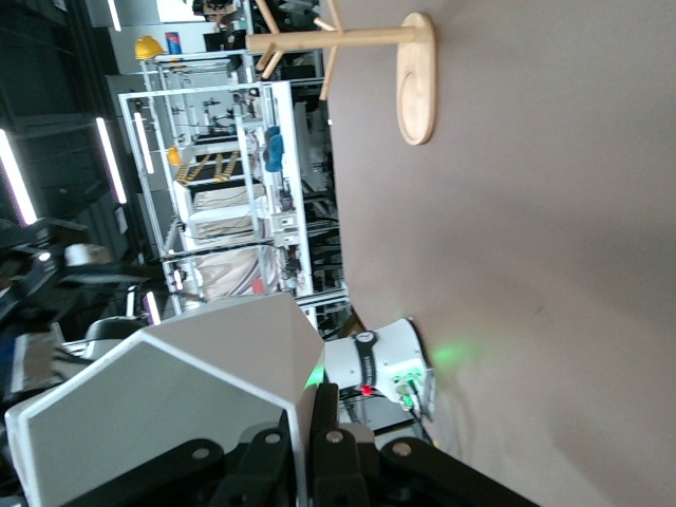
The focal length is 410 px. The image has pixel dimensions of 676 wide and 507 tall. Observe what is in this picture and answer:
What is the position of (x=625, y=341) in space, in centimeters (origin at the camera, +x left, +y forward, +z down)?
(-28.6, 40.7, 8.7)

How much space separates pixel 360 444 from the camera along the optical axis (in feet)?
0.400

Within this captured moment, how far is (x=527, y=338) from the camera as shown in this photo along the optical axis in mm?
564

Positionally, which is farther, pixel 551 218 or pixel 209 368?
pixel 551 218

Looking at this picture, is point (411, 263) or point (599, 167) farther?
point (411, 263)

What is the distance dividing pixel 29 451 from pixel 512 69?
561mm

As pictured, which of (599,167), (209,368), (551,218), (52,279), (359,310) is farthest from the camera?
(359,310)

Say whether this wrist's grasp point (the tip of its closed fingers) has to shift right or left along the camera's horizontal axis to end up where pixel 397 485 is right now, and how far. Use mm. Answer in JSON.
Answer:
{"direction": "right", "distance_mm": 26}

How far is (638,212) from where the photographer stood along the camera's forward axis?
0.368 metres

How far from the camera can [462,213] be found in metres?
0.683

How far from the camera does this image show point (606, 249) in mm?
410

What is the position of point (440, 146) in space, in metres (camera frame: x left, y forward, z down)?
(-0.175, 0.711, -0.190)

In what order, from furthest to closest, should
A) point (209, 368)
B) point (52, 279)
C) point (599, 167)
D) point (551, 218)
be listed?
1. point (551, 218)
2. point (599, 167)
3. point (52, 279)
4. point (209, 368)

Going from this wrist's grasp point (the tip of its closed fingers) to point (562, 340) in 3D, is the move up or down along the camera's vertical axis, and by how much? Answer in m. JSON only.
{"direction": "down", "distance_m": 0.045}

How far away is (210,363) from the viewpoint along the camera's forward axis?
0.131 m

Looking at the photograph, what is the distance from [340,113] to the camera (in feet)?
4.367

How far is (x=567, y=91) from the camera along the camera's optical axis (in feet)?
1.384

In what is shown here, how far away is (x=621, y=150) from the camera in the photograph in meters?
0.373

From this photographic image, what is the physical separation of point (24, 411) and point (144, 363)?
3.8cm

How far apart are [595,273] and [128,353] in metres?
0.446

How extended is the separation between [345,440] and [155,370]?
87mm

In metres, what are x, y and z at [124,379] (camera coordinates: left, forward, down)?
(0.081, 0.152, 0.047)

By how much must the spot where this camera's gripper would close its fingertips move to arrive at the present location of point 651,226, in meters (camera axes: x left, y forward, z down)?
(-0.286, 0.195, -0.085)

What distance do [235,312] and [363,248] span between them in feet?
3.896

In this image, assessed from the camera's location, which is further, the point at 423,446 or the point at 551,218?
the point at 551,218

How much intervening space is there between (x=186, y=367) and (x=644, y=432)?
453 mm

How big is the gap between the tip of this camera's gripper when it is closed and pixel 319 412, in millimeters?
31
